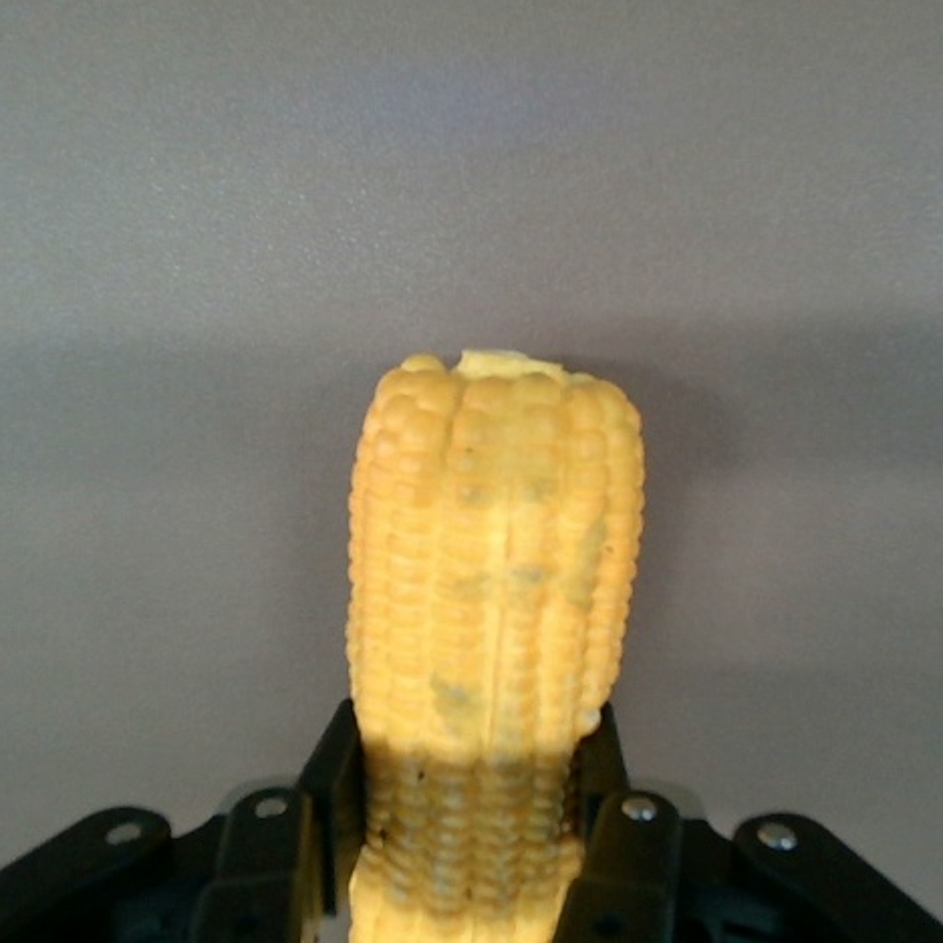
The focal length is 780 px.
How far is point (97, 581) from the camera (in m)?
0.177
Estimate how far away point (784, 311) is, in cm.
15.4
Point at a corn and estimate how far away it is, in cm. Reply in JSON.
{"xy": [496, 480], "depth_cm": 11.9}
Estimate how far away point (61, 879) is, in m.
0.098
